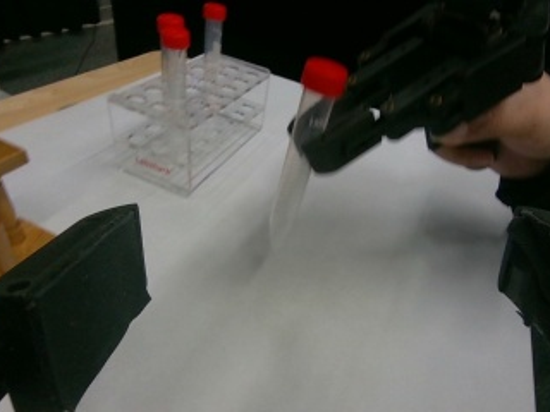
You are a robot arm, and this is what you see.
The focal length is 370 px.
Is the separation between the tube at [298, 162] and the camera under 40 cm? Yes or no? yes
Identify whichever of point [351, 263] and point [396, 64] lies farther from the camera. Point [351, 263] is farther.
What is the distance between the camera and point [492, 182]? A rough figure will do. Close to 43 cm.
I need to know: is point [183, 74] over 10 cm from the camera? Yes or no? yes
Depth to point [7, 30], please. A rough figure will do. The camera is 193 cm from point [7, 30].
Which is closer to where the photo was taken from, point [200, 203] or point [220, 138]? Point [200, 203] sits closer.
